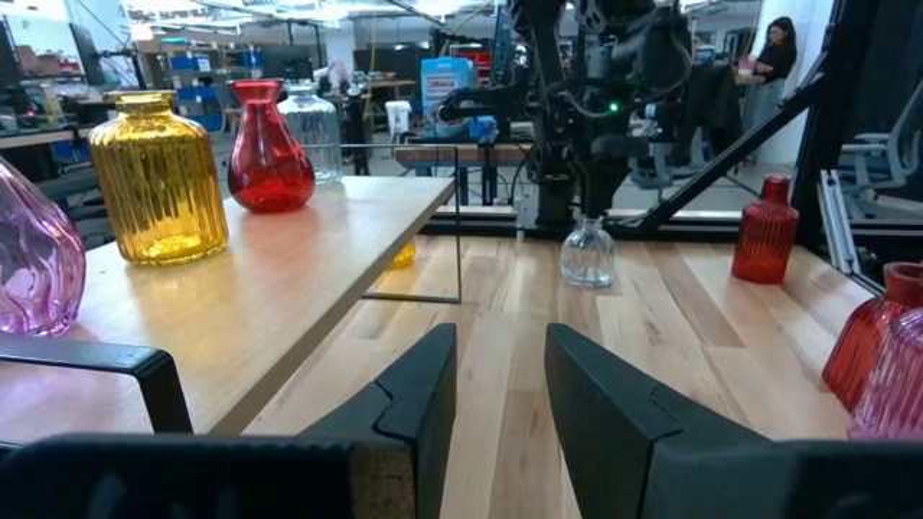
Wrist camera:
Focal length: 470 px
### If the camera swivels sideways, in which direction, left or right, is the amber ribbed vase at (149, 146) lost before it is ever centred?
[A] right [B] left
A

### To guard the bumpy pink vase at (43, 260) against a sideways collision with the red vase at (270, 172), on which side of the bumpy pink vase at (43, 260) should a bumper go, right or left?
[A] right [B] left
A

### A laser rangefinder at the camera fires one pulse that strikes both the amber ribbed vase at (149, 146) and the red vase at (270, 172). Does the reflection off the amber ribbed vase at (149, 146) come back later?
[A] yes [B] no
B

### Nudging the red vase at (270, 172) so it sits nearer the image's vertical centre line means moving it which way, left or right?
[A] right [B] left
A

### Suppose a depth-based mist overlay is applied to the picture. Which of the red vase at (270, 172) or the amber ribbed vase at (149, 146) would be hidden less by the mist?
[A] the red vase [B] the amber ribbed vase
B

